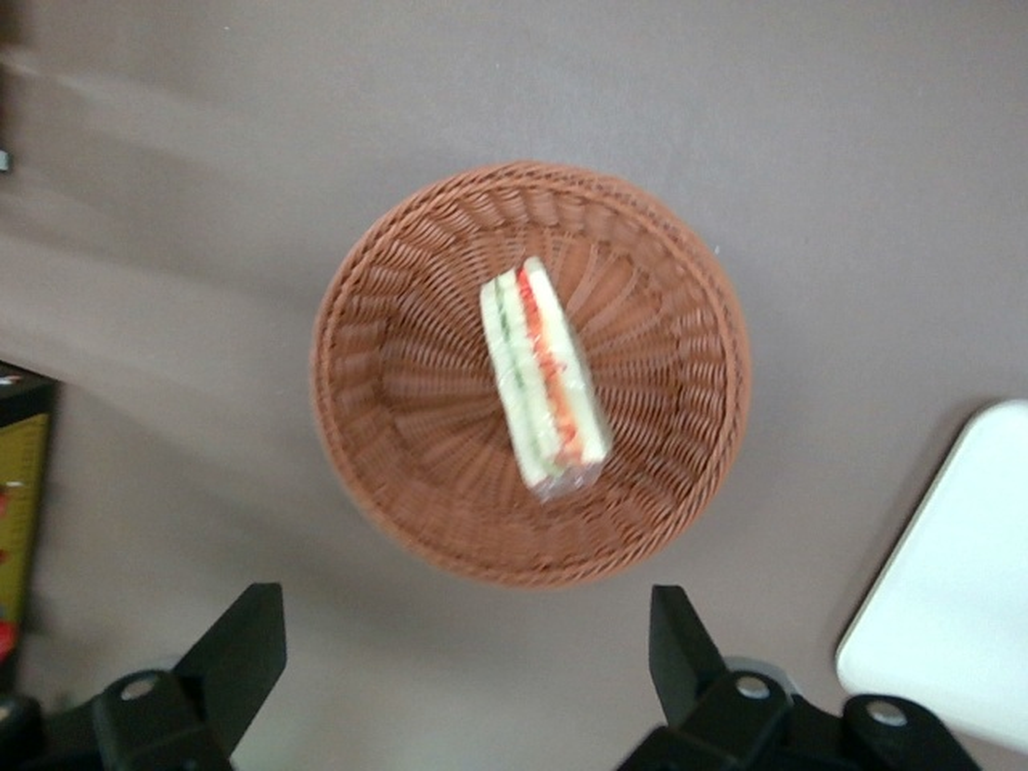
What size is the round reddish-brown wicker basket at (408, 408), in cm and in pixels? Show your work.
True size ≈ 29.0 cm
Edge pixels: (314, 374), (749, 374)
Apparent size = 749 − 314 = 435 px
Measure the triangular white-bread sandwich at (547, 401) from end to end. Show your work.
True size ≈ 14.9 cm
Edge pixels: (502, 274), (578, 488)
Apparent size = √((578 − 502)² + (488 − 274)²) = 227 px
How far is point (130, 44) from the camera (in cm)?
42.6
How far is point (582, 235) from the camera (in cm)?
42.7
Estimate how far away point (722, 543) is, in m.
0.498
